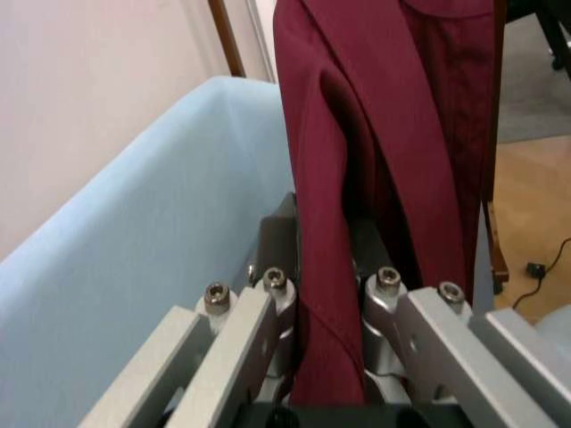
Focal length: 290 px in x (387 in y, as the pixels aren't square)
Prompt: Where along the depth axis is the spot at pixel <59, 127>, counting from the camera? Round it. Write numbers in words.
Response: sixty-three centimetres

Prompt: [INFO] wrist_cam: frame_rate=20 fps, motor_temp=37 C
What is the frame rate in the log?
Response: The frame rate in the log is 20 fps.

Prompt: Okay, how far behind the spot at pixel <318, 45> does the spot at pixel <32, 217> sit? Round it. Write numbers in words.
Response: forty-six centimetres

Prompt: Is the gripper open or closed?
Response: closed on dark red fabric

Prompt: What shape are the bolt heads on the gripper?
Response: round

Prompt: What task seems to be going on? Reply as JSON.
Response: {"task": "handling a garment", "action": "gripping dark red fabric"}

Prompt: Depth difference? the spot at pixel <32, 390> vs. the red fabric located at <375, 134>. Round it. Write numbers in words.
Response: thirty-four centimetres

